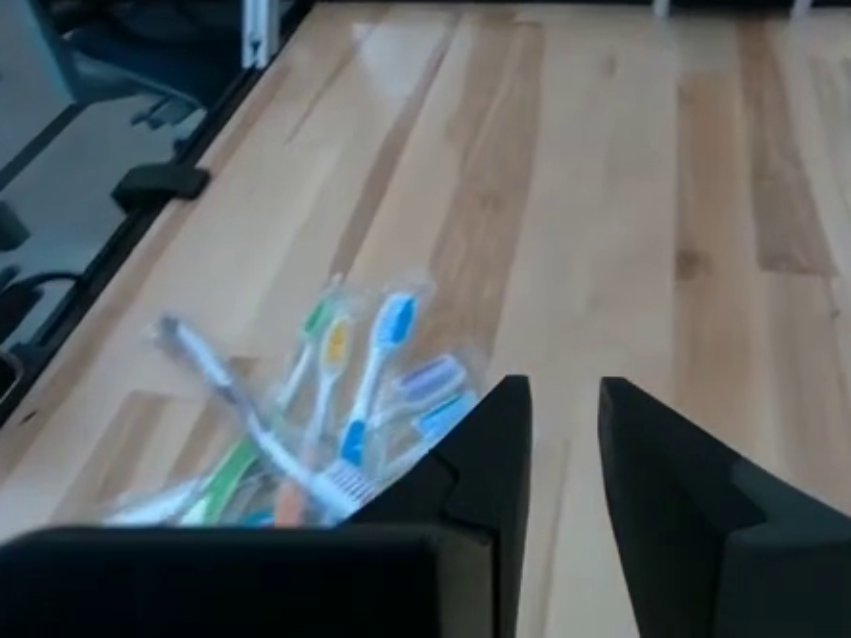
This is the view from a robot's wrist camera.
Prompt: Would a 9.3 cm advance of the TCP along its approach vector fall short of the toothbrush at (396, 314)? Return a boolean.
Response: True

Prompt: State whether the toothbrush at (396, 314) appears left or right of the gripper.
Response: left

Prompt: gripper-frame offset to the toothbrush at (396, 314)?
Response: Left by 6.2 cm, down by 5.5 cm, forward by 17.3 cm

